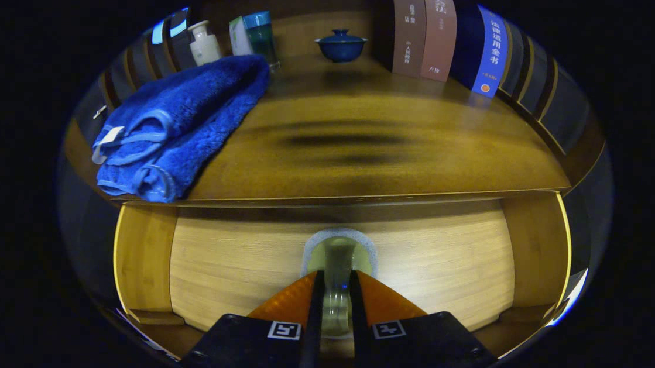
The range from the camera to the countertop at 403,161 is 10.2 centimetres.
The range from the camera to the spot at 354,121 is 12.7 centimetres.
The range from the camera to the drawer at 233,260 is 19.0 centimetres.
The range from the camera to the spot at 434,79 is 18.1 centimetres.
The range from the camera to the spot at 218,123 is 11.9 centimetres.
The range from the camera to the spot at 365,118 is 12.8 centimetres.
